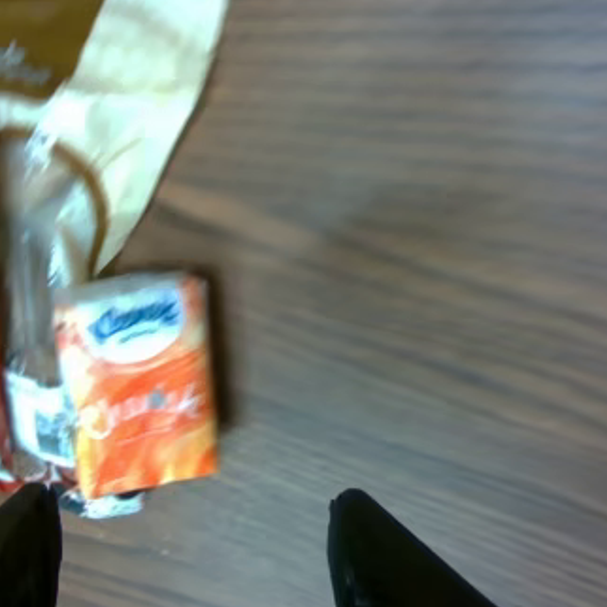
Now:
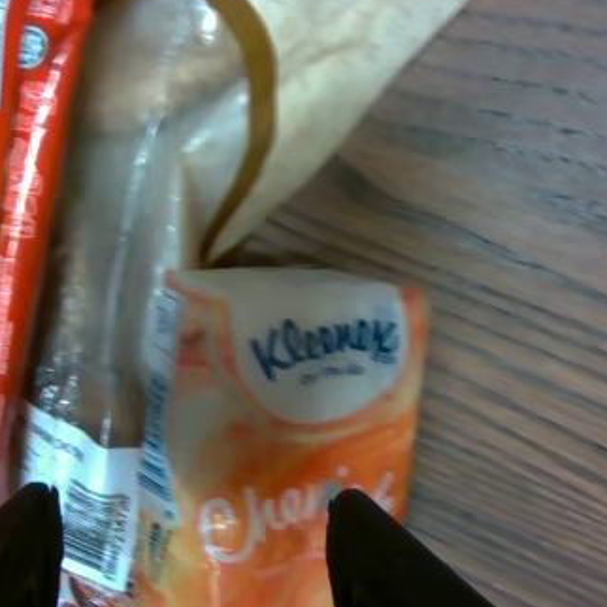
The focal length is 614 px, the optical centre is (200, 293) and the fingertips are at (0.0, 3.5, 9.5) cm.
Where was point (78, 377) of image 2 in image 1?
[25, 353]
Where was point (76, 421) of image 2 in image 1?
[29, 376]
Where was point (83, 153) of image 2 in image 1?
[6, 228]
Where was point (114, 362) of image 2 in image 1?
[43, 342]
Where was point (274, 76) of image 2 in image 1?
[93, 171]
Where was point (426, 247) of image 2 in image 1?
[217, 248]
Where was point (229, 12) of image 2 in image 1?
[53, 147]
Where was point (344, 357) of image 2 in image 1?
[143, 325]
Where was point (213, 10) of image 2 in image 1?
[44, 147]
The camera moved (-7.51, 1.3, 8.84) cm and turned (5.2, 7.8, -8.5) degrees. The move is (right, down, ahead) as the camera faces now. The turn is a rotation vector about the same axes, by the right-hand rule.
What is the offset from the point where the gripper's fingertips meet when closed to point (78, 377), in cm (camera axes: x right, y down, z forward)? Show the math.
Same point in image 1: (25, 353)
Lens distortion: small
With the camera's turn undone = (25, 353) rotated by (-5.2, -7.8, 8.5) degrees = (-84, 380)
Parallax in x = -84 − 78 = -162 px
Pixels from centre = -84 − 200 = -284 px
Depth = (focal length × move right − pixels from centre × move ahead) / parallax = (614 × (-7.51) − (-284) × 8.84) / (-162) = (-4611.14 − (-2510.56)) / (-162) = -2100.58 / (-162) = 13.0 cm
Right of the camera = (x − centre x) × depth / focal length = (78 − 200) × 13.0 / 614 = -2.6 cm
Down from the camera = (y − centre y) × depth / focal length = (377 − 293) × 13.0 / 614 = 1.8 cm
From the fingertips = (right, down, depth) − fingertips = (-2.6, 1.8, 13.0) − (0.0, 3.5, 9.5) = (-2.6, -1.7, 3.5) cm
Between the fingers? no
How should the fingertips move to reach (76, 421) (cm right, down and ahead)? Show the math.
Same point in image 1: (29, 376)
Lens distortion: small
With the camera's turn undone = (29, 376) rotated by (-5.2, -7.8, 8.5) degrees = (-84, 405)
Parallax in x = -84 − 76 = -160 px
Pixels from centre = -84 − 200 = -284 px
Depth = (focal length × move right − pixels from centre × move ahead) / parallax = (614 × (-7.51) − (-284) × 8.84) / (-160) = (-4611.14 − (-2510.56)) / (-160) = -2100.58 / (-160) = 13.1 cm
Right of the camera = (x − centre x) × depth / focal length = (76 − 200) × 13.1 / 614 = -2.6 cm
Down from the camera = (y − centre y) × depth / focal length = (421 − 293) × 13.1 / 614 = 2.7 cm
From the fingertips = (right, down, depth) − fingertips = (-2.6, 2.7, 13.1) − (0.0, 3.5, 9.5) = (-2.6, -0.8, 3.6) cm
Between the fingers? no
